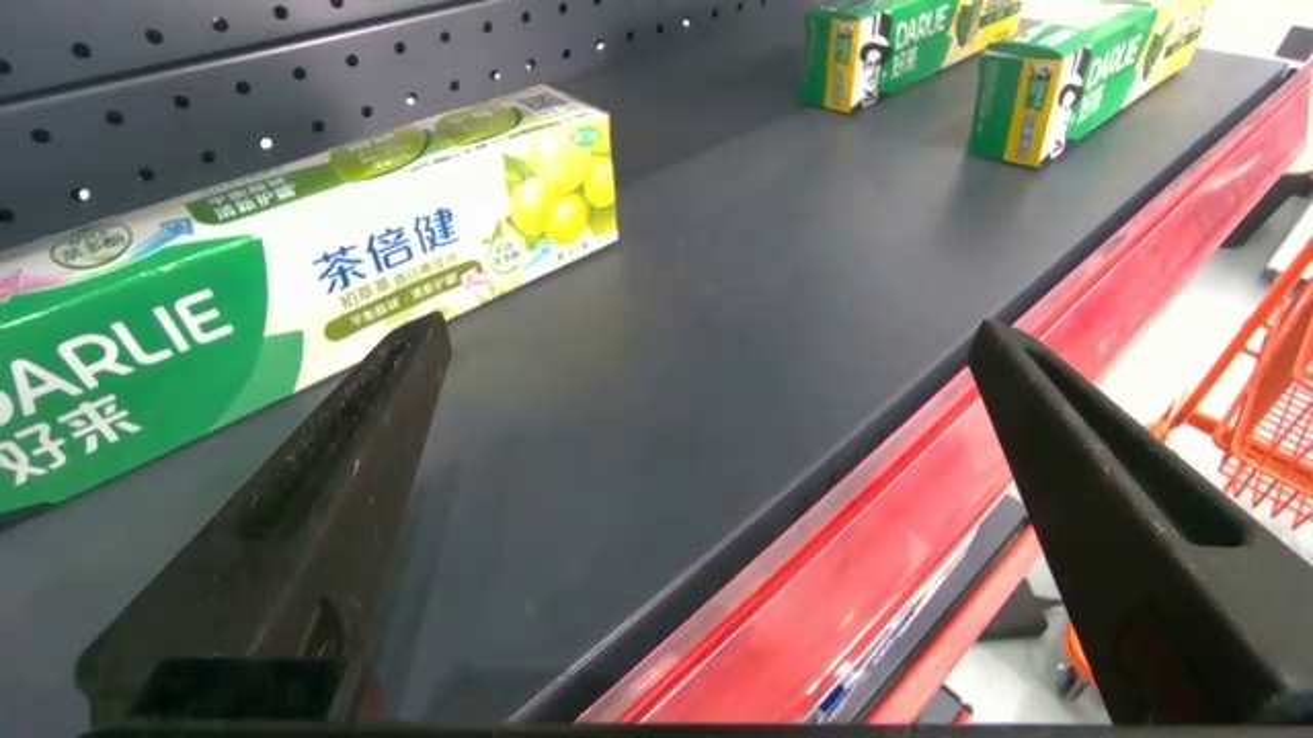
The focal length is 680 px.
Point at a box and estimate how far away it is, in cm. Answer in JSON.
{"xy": [189, 308], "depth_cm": 17.9}
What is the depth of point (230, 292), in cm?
18.4
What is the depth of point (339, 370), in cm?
21.4
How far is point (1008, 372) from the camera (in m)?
0.11
